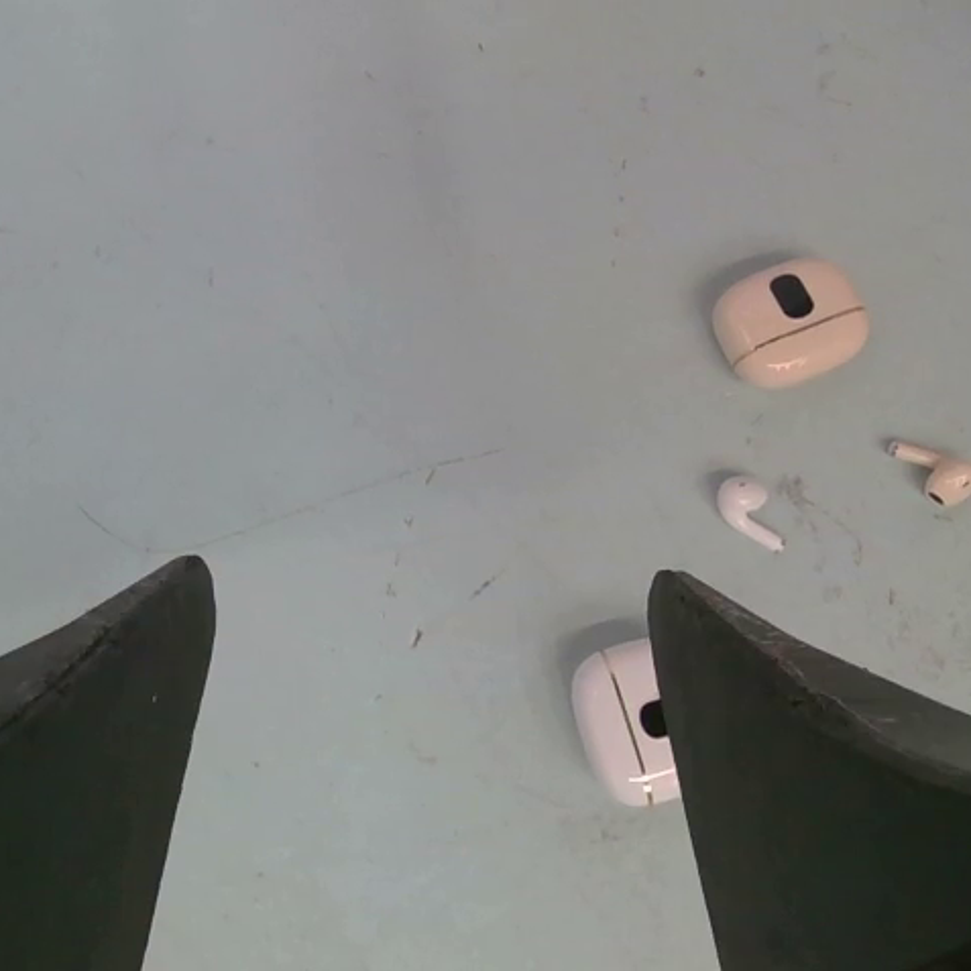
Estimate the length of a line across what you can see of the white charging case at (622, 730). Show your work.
Physical size ≈ 5.2 cm
Endpoints: (606, 649), (638, 804)
Apparent size = √((638 − 606)² + (804 − 649)²) = 158 px
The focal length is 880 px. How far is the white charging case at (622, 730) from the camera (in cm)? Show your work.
Distance = focal length × physical size / apparent size = 880 × 5.2 / 158 = 29.0 cm
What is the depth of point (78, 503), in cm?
34.8
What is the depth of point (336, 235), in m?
0.370
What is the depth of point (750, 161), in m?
0.366
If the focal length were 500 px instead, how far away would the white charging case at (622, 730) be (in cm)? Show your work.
Distance = focal length × physical size / apparent size = 500 × 5.2 / 158 = 16.5 cm
